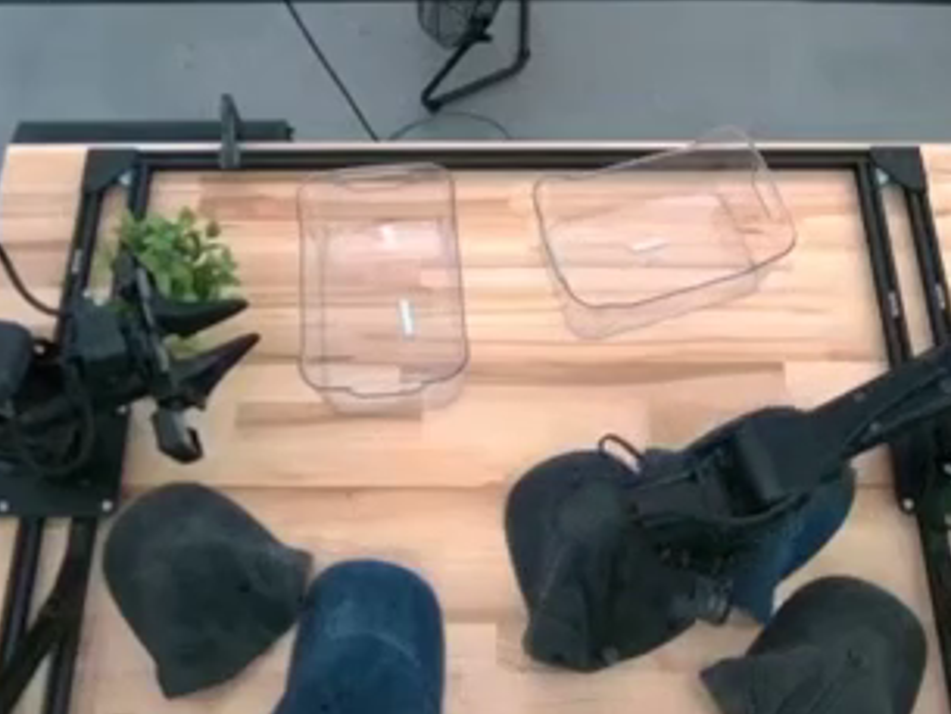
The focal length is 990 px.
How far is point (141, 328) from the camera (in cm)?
82.2
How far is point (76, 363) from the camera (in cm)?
80.5
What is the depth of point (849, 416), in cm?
72.0
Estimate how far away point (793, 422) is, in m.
0.743
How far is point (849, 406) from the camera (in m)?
0.721
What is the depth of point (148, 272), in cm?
87.8
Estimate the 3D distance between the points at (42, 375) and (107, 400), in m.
0.056
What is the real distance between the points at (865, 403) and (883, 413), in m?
0.015
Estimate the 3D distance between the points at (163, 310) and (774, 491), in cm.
50.6
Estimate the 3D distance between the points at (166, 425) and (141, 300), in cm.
12.7
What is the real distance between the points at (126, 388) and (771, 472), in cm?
50.7
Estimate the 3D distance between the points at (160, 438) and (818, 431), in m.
0.501
